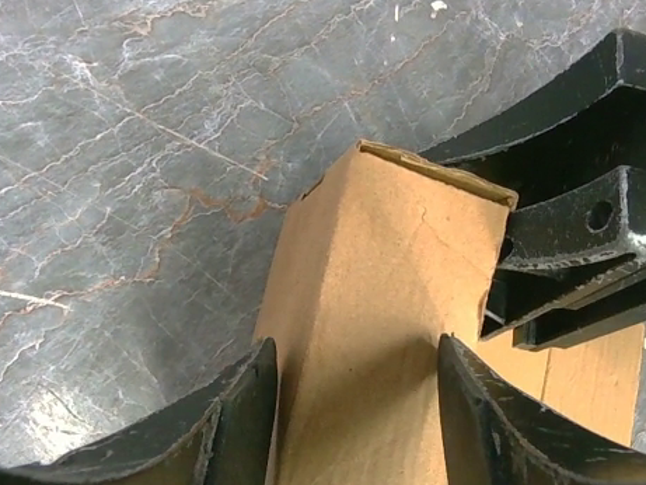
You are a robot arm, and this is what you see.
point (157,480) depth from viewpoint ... 0.062 m.
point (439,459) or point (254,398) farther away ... Point (439,459).
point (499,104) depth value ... 0.269 m.
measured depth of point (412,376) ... 0.142 m.
